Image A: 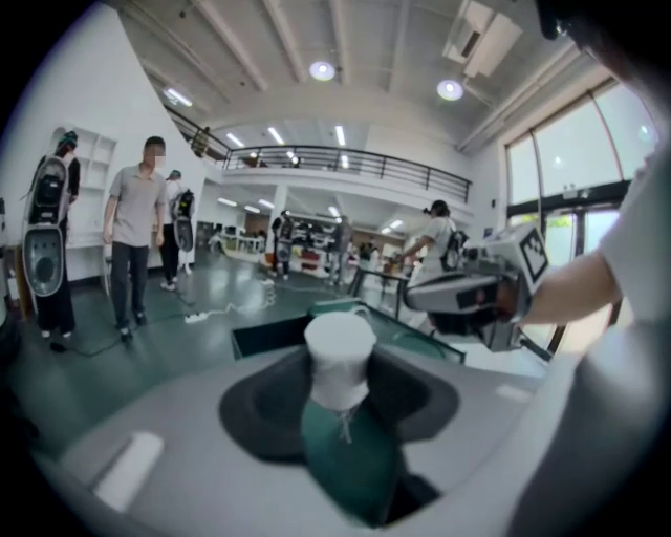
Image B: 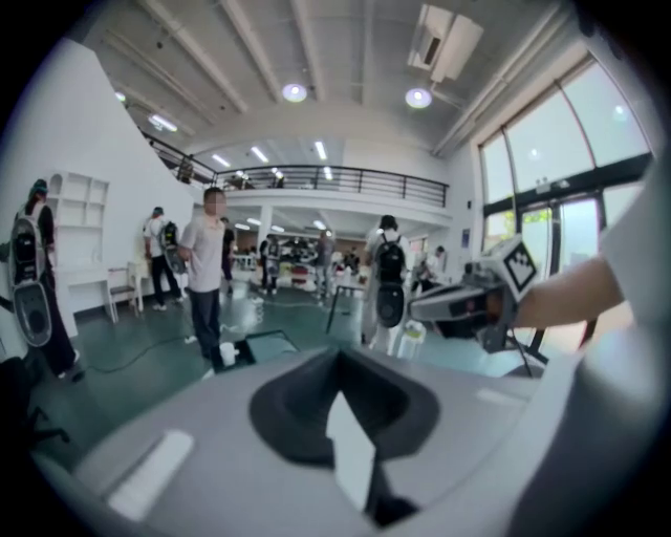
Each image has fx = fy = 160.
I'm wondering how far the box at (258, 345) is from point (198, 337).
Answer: I'd say 1.38 m.
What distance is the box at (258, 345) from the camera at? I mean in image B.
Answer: It's roughly 0.45 m from the lens.
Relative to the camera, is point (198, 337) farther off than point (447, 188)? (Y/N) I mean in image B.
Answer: N
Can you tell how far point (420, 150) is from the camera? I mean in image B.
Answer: The depth is 3.87 m.
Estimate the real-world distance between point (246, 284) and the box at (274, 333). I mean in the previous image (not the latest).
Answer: Best guess: 2.70 m.
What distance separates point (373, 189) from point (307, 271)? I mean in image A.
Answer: About 3.03 m, straight-line.
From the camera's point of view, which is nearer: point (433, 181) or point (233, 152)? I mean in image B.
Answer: Point (433, 181) is in front.
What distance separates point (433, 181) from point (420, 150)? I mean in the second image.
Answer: That's roughly 1.14 m.
